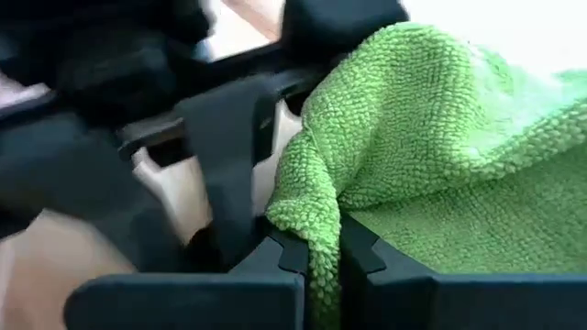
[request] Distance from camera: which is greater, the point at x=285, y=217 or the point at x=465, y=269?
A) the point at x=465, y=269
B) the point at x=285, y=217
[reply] A) the point at x=465, y=269
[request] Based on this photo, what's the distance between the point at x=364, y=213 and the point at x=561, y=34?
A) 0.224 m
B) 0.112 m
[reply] A) 0.224 m
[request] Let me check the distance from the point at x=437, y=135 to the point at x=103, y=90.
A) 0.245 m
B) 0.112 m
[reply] B) 0.112 m
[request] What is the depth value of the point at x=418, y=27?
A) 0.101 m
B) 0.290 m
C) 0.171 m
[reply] A) 0.101 m
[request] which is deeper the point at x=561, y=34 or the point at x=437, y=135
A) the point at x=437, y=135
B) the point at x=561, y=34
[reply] B) the point at x=561, y=34
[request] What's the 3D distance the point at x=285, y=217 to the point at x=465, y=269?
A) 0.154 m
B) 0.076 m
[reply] B) 0.076 m
